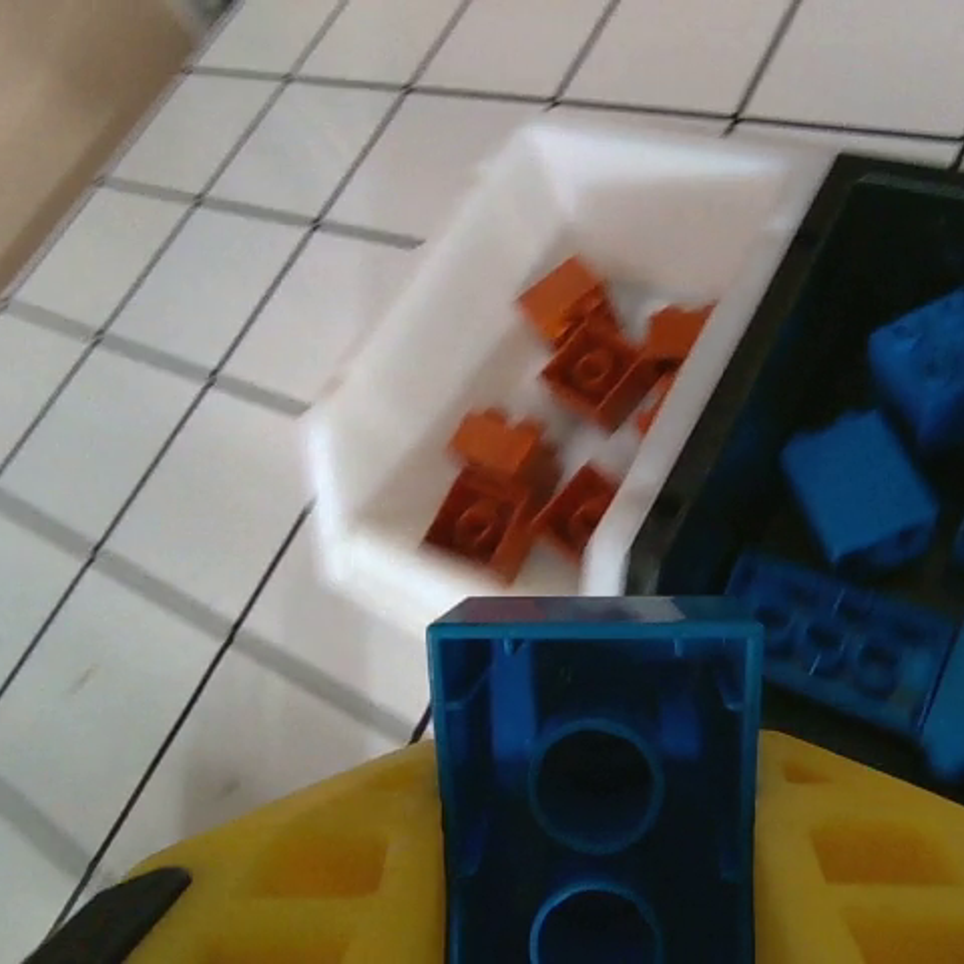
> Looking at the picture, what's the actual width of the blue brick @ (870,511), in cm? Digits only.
3.4
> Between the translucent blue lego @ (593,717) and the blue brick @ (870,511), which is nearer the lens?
translucent blue lego
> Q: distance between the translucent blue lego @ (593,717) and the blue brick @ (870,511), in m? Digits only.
0.184
